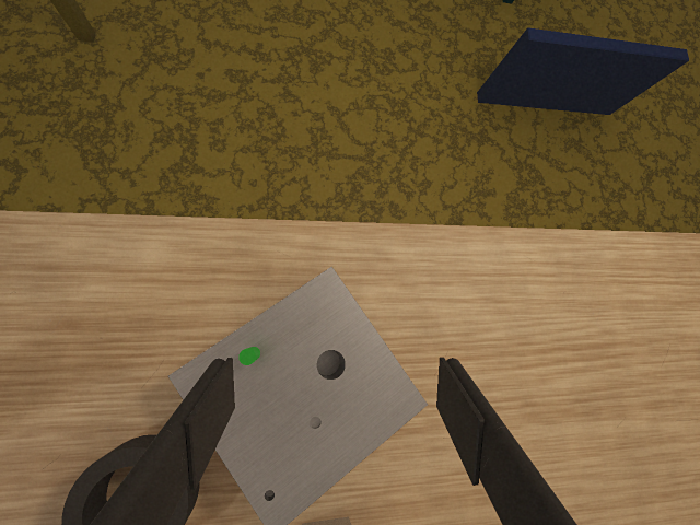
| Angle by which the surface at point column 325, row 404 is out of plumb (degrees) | 90° |
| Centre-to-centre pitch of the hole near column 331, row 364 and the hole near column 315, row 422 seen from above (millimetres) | 61 mm |
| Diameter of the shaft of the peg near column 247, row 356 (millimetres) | 15 mm |
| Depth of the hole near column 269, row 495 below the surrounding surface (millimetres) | 10 mm |
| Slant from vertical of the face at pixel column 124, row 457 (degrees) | 90° |
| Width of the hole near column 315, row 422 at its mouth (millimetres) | 12 mm |
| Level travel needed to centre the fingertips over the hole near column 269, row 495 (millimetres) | 142 mm |
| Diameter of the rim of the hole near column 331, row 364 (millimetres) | 31 mm |
